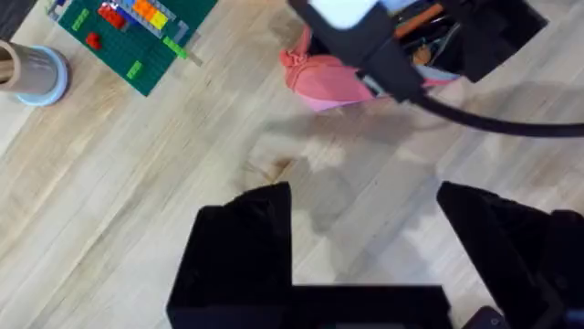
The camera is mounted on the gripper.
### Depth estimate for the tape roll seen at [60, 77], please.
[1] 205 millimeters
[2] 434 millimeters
2

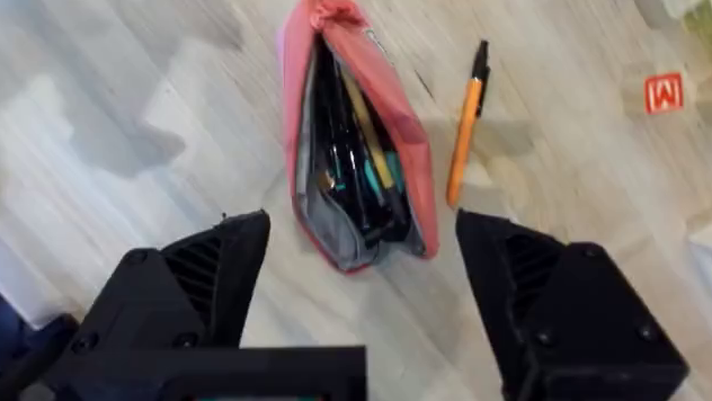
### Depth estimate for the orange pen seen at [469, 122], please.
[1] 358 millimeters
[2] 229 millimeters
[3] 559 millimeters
1

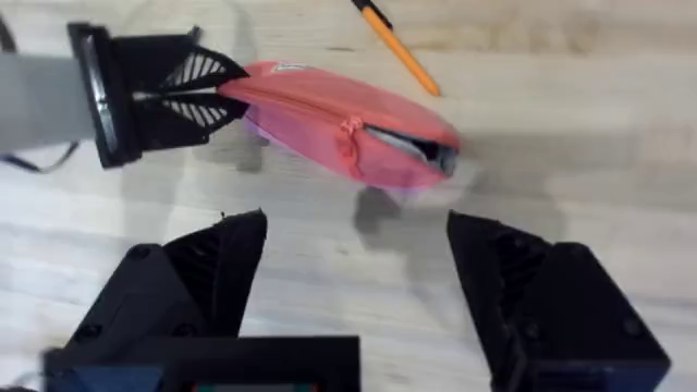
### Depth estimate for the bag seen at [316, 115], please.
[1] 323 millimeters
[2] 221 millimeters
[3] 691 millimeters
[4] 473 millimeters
1

